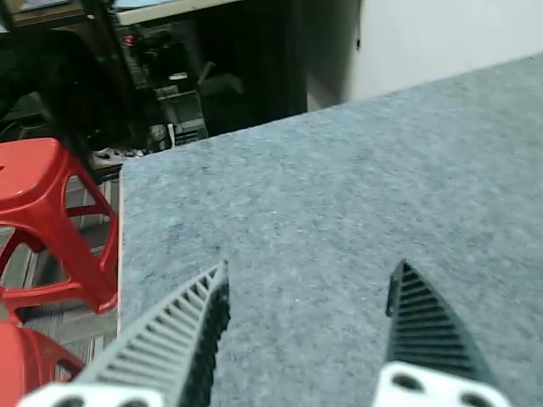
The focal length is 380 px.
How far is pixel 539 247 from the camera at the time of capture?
10.33 inches

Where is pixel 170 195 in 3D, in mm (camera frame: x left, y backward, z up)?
(87, -332, 8)

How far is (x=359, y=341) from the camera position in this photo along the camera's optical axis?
22.6 cm

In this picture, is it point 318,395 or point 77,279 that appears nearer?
point 318,395

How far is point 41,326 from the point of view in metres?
1.096

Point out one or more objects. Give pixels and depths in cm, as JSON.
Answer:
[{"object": "red stool", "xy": [42, 230], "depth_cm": 91.2}]

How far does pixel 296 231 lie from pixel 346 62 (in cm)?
87.9

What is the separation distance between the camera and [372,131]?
1.213 ft

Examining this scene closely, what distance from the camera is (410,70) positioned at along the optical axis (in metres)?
0.792

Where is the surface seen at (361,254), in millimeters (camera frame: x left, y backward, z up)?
(-65, -270, -35)

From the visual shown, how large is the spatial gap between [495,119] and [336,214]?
200 millimetres

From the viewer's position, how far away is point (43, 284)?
121.1 cm

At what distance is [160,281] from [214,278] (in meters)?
0.168

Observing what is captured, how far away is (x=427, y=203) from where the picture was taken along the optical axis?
299 mm

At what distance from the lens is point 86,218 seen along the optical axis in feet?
4.642

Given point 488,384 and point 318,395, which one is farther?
point 318,395

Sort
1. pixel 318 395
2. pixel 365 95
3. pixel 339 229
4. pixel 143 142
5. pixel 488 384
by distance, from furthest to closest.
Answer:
pixel 143 142 → pixel 365 95 → pixel 339 229 → pixel 318 395 → pixel 488 384

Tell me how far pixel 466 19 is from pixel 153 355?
0.717 m
